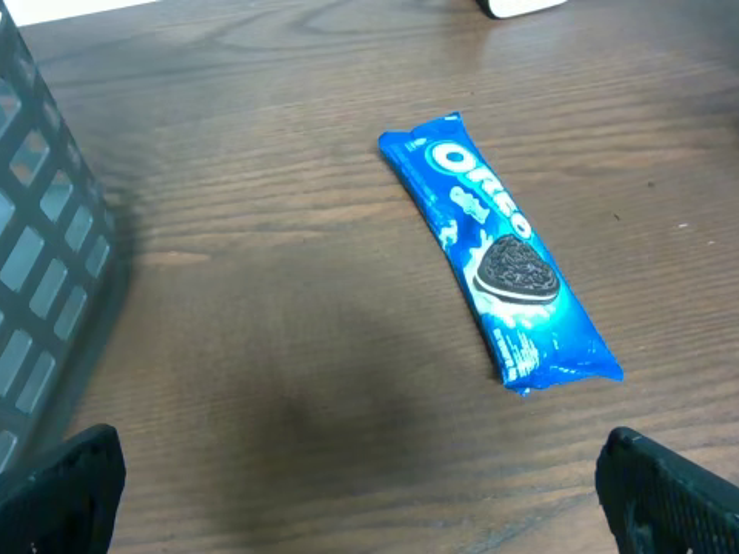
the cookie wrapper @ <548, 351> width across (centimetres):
5
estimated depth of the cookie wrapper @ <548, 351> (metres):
0.24
